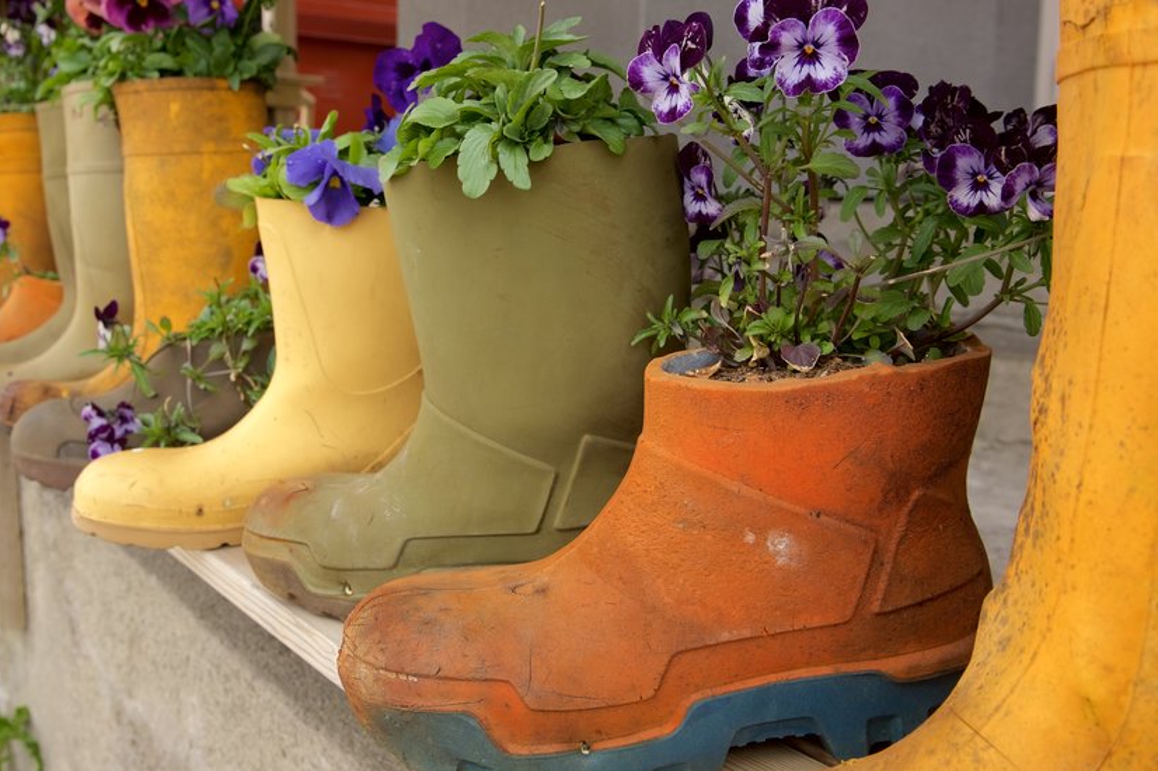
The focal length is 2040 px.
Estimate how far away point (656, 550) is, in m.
1.009
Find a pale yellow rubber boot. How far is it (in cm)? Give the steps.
Location: (302, 401)
Opposite edges: (143, 544), (396, 261)
Apparent size = √((396 − 143)² + (544 − 261)²) = 380 px
Actual size ≈ 25.3 cm
Distance = focal length × actual size ÷ apparent size = 2040 × 25.3 ÷ 380 = 135.8 cm
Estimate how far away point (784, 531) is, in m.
0.985
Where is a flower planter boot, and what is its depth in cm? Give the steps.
Location: (498, 379)
Opposite edges: (334, 616), (666, 136)
Apparent size = √((666 − 334)² + (616 − 136)²) = 584 px
Actual size ≈ 32.6 cm
Distance = focal length × actual size ÷ apparent size = 2040 × 32.6 ÷ 584 = 113.9 cm
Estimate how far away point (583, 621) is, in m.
1.010
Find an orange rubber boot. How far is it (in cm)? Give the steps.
Location: (168, 213)
Opposite edges: (94, 397), (223, 80)
Apparent size = √((223 − 94)² + (397 − 80)²) = 342 px
Actual size ≈ 27.0 cm
Distance = focal length × actual size ÷ apparent size = 2040 × 27.0 ÷ 342 = 161.1 cm
